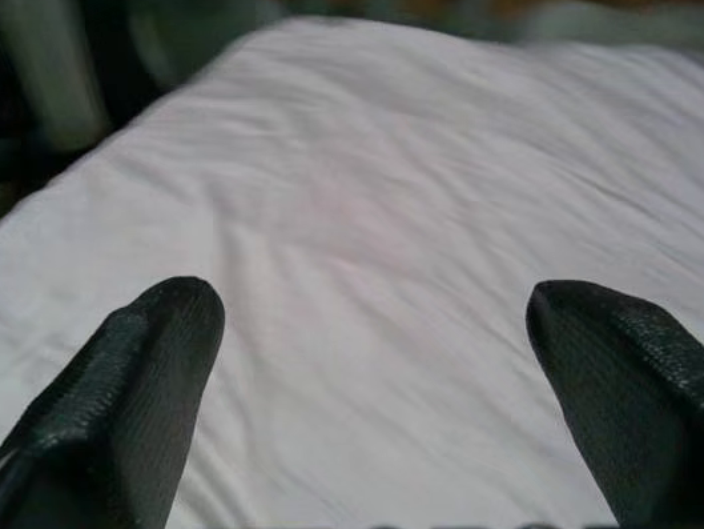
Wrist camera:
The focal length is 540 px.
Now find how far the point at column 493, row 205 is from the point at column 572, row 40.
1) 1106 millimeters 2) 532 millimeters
2
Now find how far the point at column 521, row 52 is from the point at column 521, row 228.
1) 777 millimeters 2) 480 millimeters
2
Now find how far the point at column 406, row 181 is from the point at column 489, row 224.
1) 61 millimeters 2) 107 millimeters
2
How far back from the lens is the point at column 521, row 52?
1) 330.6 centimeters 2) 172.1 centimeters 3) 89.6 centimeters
3
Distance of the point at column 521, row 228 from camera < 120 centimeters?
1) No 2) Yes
2
